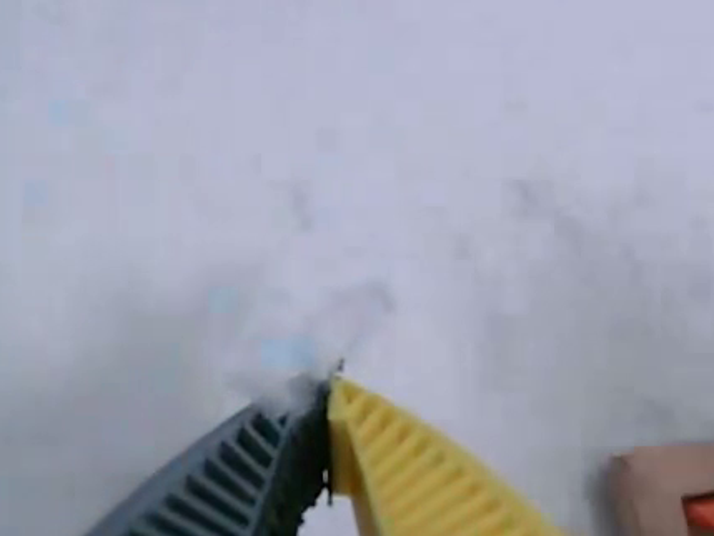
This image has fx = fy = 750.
### Depth to the tray @ (x=651, y=525), please. Give it in cm.
Its depth is about 15.1 cm.

### Tell me the distance from the viewpoint to pixel (x=371, y=77). Give it in cm.
17.8 cm or so.

### Who is nearer to the camera, pixel (x=347, y=480) or pixel (x=696, y=288)?
pixel (x=347, y=480)

### Camera distance of pixel (x=468, y=253)? Give it in cm.
That's 16.8 cm.

### Depth reading at pixel (x=688, y=188)? Give it in cm.
About 17.5 cm.

### Let me check the distance from the tray @ (x=651, y=525) to pixel (x=371, y=77). Give it in cm.
I'd say 11.5 cm.

